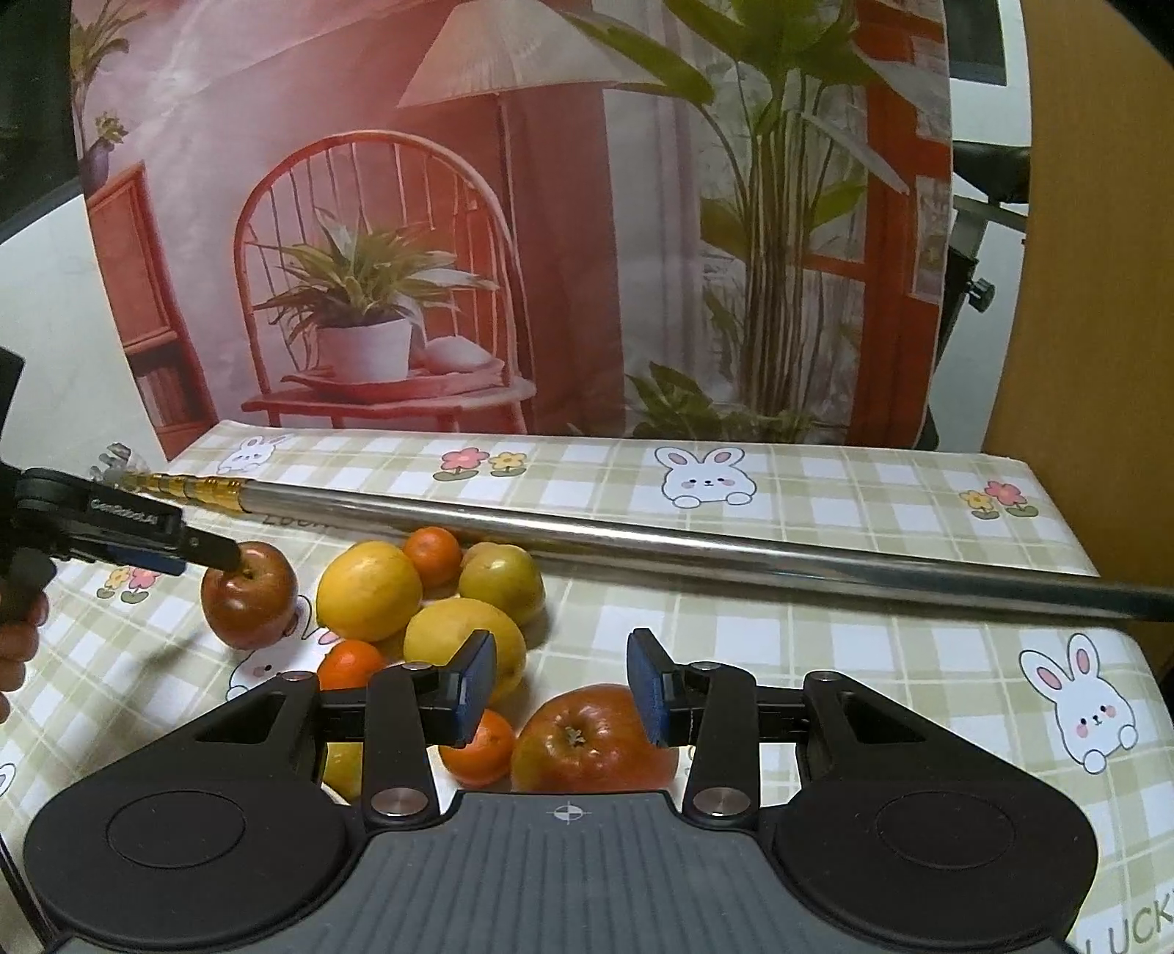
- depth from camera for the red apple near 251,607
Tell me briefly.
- I'd estimate 27.3 cm.
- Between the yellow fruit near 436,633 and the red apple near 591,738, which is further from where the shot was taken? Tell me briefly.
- The yellow fruit is further.
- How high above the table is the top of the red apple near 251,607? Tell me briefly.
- Its top is 6.1 cm up.
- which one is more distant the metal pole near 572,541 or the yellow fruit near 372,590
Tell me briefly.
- I think the metal pole.
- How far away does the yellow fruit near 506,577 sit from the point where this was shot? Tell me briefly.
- About 28.8 cm from the camera.
